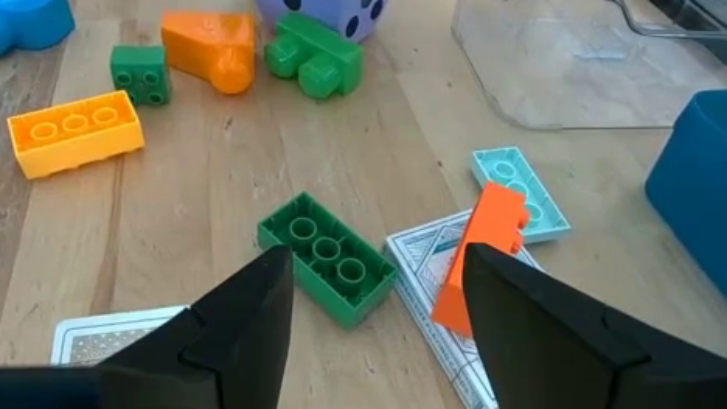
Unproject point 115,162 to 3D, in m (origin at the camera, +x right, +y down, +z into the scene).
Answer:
(-0.143, -0.024, 0.278)

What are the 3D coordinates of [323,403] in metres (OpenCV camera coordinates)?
(-0.017, 0.083, 0.215)

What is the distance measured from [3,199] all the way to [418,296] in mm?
220

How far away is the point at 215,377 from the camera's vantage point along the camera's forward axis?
57 millimetres

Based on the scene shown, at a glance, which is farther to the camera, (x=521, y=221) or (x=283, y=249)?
(x=521, y=221)

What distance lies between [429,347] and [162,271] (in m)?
0.133

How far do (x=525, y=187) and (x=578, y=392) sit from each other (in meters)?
0.242

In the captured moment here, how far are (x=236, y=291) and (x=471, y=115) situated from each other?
0.984 ft

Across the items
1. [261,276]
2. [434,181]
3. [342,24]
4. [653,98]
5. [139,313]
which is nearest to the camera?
[261,276]

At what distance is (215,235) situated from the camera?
0.849 ft

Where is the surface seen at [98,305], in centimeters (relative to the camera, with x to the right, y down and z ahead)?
(-12.2, 4.6, 22.4)

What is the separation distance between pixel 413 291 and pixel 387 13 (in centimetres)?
27.9

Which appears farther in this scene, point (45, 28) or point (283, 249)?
point (45, 28)

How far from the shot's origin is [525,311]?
0.261 ft

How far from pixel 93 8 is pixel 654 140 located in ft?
1.411

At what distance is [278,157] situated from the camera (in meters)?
0.300

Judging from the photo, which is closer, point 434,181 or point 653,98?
point 434,181

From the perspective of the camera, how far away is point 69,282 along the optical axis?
22.9cm

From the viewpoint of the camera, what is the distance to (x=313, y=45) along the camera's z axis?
1.084ft

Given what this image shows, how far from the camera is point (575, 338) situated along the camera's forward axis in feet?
0.222

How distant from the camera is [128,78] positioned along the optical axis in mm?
293

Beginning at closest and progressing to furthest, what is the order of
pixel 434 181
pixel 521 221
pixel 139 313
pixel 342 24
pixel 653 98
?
pixel 139 313 < pixel 521 221 < pixel 434 181 < pixel 342 24 < pixel 653 98

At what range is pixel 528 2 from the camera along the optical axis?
293mm
